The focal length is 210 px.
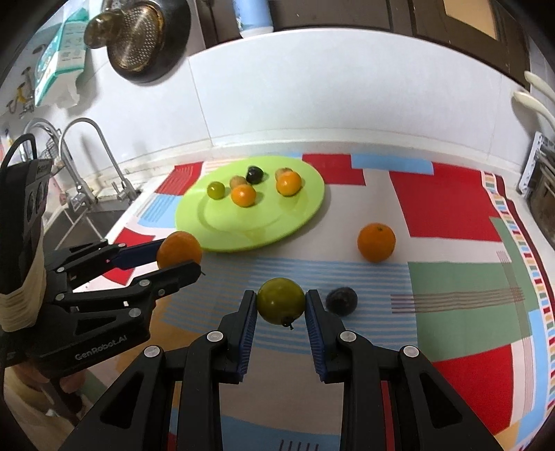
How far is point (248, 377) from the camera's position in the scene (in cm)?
14.8

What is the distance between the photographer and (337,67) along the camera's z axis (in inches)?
9.73

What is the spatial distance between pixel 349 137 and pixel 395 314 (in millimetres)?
295

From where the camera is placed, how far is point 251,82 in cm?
29.1

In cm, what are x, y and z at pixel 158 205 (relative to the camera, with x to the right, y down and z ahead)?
(-22.5, -6.0, 34.6)

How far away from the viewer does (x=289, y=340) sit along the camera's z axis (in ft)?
0.552

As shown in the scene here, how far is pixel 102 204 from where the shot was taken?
1.568ft

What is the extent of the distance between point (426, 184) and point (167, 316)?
40.8 centimetres

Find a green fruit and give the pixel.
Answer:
[280, 300]

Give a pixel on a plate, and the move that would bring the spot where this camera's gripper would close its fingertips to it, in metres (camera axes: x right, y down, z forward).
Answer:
[194,222], offset (-0.120, -0.059, 0.149)

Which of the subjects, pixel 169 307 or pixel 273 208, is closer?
pixel 169 307

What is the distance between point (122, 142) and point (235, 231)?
474 millimetres

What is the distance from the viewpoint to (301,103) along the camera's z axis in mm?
308

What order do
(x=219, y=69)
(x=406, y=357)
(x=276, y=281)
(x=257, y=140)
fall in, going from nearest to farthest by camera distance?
(x=406, y=357)
(x=276, y=281)
(x=219, y=69)
(x=257, y=140)

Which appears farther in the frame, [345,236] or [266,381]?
[345,236]

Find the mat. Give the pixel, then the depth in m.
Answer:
[451, 305], 0.155 m

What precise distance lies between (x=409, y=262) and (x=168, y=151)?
0.519m

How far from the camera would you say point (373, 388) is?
0.049 meters

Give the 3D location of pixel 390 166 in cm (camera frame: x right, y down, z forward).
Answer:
(18.9, -12.4, 31.8)

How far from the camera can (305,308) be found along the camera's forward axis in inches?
4.56
